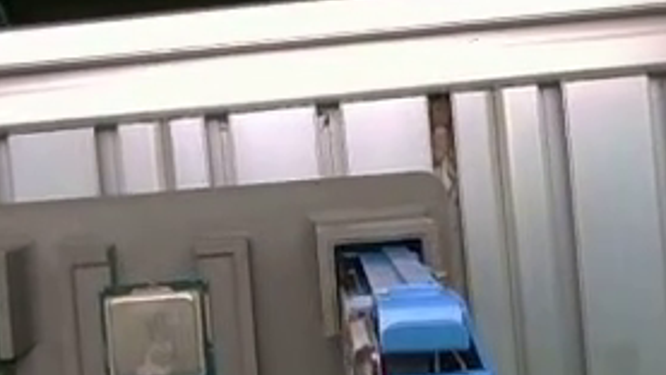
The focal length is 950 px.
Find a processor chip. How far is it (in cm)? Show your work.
Location: (157, 323)
Edges: (107, 343), (207, 334)
Size in pixels = sqrt((207 - 107)^2 + (343 - 334)^2) = 100 px
Physical size ≈ 3.4 cm
Distance from the camera = focal length * physical size / size in pixels = 950 * 3.4 / 100 = 32.3 cm
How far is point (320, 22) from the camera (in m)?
0.34
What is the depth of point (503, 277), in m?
0.34
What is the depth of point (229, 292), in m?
0.32
